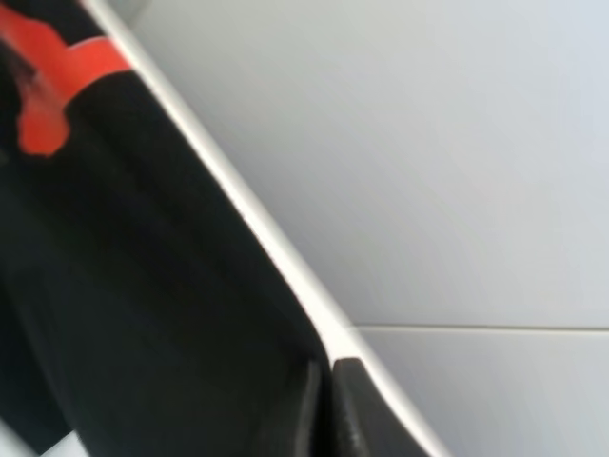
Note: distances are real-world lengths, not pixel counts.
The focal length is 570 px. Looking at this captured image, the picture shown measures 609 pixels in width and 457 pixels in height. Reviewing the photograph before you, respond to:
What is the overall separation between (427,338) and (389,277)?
0.071 m

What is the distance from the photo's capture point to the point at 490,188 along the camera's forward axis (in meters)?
0.478

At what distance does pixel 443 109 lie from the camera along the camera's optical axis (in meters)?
0.463

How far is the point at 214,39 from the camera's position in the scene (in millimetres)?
450

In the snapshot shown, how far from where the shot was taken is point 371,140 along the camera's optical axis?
18.54 inches

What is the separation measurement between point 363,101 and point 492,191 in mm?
132

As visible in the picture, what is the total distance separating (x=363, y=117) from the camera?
0.465 metres

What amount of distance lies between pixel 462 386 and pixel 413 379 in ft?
0.158

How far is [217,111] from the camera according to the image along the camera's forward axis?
0.475 meters

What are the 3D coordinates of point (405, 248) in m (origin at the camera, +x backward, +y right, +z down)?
(-0.506, 0.091, 0.014)

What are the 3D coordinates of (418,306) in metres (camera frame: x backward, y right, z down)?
(-0.538, 0.109, 0.069)

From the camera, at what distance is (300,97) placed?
460 mm

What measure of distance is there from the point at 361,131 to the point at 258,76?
94mm

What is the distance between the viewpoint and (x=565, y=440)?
0.547 m

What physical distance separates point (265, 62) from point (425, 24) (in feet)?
0.422

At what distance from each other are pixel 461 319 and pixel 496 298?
0.036m

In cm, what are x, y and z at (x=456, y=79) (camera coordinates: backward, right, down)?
(-45.5, 12.1, -12.1)

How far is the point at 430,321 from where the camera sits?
540 mm
